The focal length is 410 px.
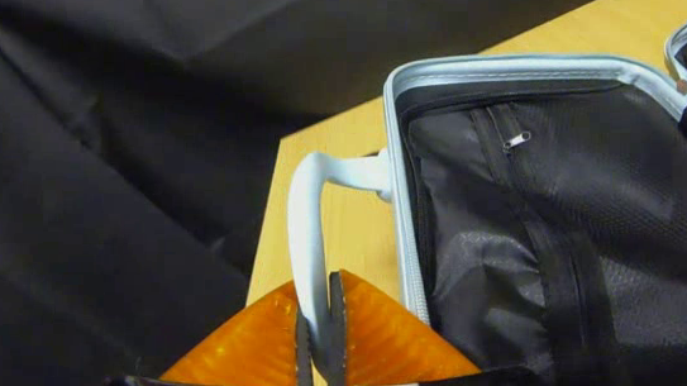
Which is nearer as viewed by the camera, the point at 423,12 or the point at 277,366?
the point at 277,366

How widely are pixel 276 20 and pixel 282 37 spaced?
0.02 m

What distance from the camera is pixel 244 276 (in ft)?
2.23

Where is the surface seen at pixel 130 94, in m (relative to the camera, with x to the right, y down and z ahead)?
(-0.292, -0.142, 0.485)

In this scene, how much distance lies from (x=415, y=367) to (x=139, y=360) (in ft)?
1.84

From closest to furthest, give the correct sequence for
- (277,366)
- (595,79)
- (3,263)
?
(277,366) → (595,79) → (3,263)

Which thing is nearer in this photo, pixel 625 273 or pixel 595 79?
pixel 625 273

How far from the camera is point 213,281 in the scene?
628 millimetres

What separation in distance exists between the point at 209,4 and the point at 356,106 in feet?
0.78

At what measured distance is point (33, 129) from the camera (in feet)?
1.38

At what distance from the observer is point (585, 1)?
15.68 inches

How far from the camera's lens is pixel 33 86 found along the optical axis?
0.42 meters

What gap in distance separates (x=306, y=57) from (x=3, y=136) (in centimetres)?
42.1

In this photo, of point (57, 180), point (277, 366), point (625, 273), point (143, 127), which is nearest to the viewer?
point (277, 366)

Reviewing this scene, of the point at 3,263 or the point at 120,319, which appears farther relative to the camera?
the point at 120,319

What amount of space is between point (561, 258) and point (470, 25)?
34.6 centimetres

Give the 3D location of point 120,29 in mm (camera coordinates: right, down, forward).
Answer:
(-281, -219, 411)

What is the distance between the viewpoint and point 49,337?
0.40 meters

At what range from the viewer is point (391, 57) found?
1.502 ft

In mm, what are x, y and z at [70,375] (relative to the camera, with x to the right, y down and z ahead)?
(-354, 311, 408)

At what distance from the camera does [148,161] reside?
552mm

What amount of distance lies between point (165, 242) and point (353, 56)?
0.41 metres

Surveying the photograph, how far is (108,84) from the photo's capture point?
46.6 centimetres
